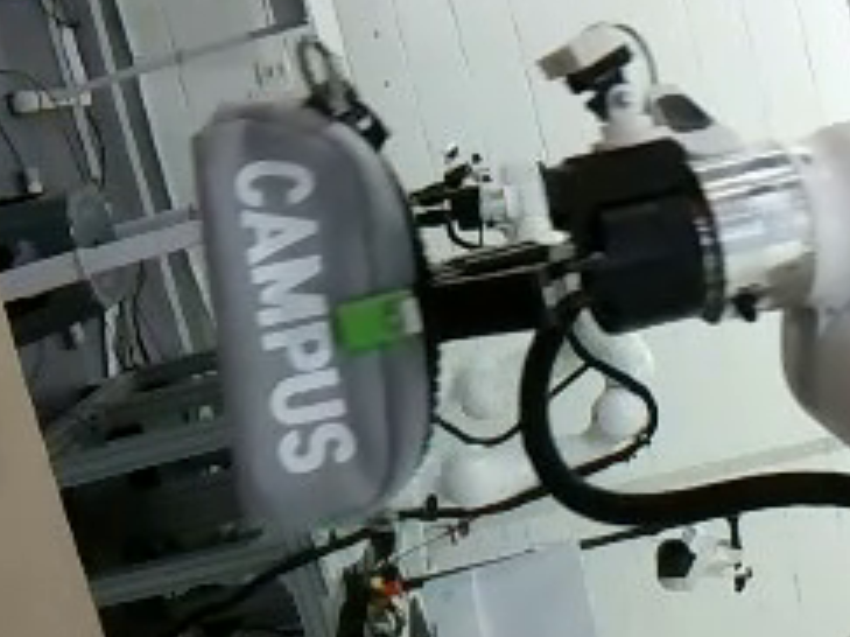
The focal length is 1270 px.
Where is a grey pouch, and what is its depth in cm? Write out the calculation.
Pixel: (306, 211)
Edge pixels: (293, 106), (346, 519)
Size in pixels = √((346 - 293)² + (519 - 106)²) = 416 px
Real size ≈ 19.8 cm
Depth = focal length × real size / size in pixels = 1270 × 19.8 / 416 = 60.4 cm
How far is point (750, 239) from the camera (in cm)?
58.5
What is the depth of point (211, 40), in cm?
356.7
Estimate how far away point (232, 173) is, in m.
0.562
